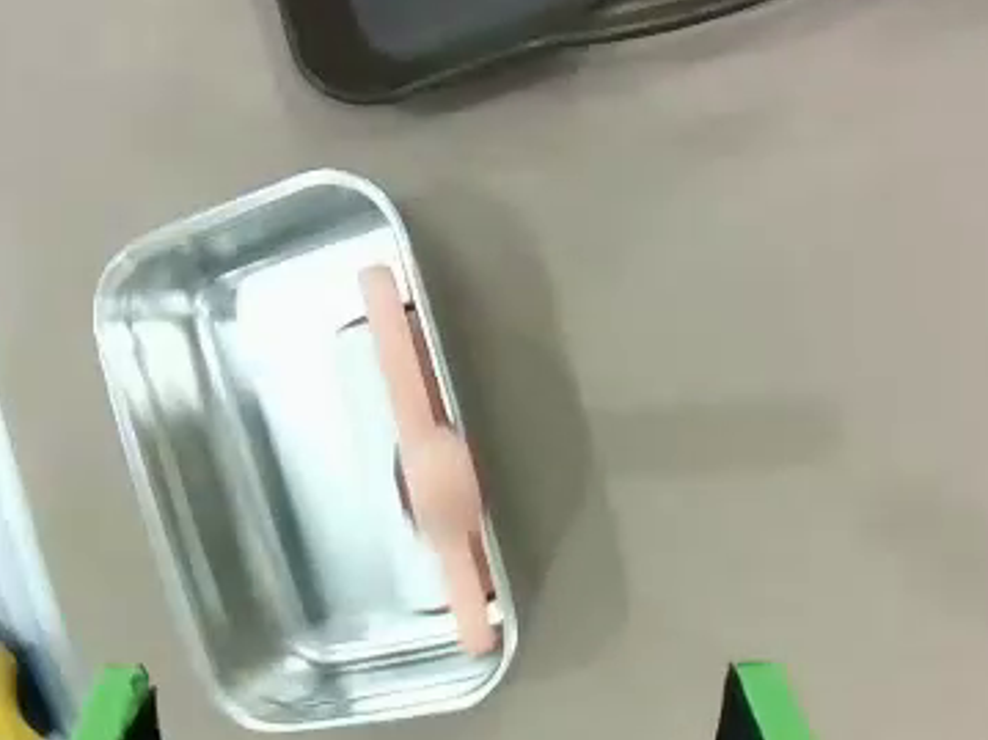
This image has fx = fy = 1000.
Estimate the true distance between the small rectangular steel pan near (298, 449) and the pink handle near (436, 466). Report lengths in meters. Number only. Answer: 0.102
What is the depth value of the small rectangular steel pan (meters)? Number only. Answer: 0.400
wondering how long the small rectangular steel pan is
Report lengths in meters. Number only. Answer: 0.188
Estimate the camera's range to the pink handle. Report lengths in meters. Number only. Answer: 0.315
